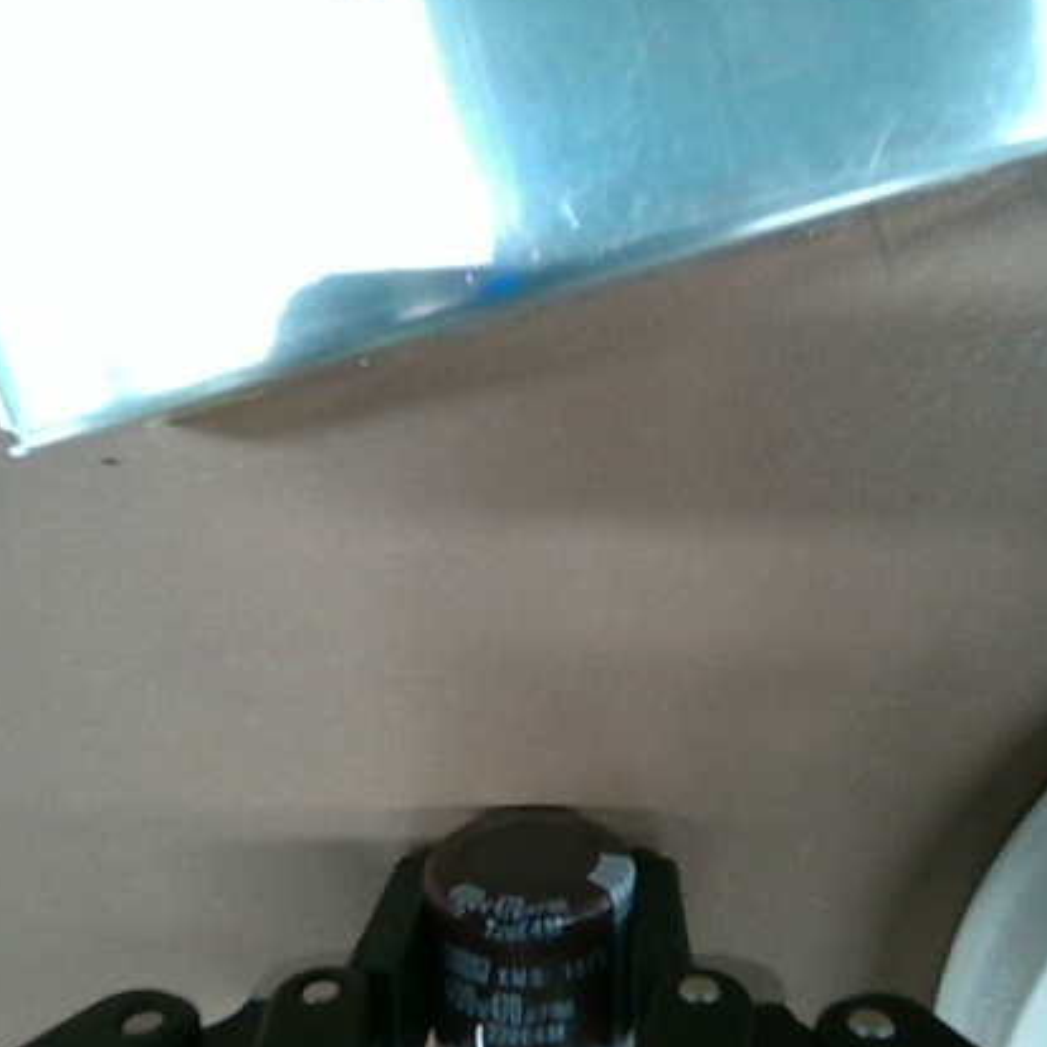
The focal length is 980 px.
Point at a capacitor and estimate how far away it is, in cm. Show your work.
Pixel: (527, 886)
Edges: (443, 991), (615, 991)
Size in the image = 615 - 443 = 172 px
Real size: about 2.4 cm
Depth = focal length * real size / size in the image = 980 * 2.4 / 172 = 13.7 cm
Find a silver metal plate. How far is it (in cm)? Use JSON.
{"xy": [195, 183], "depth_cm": 9.6}
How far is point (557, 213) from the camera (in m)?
0.098
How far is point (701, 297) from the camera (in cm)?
13.6
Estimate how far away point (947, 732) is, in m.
0.152
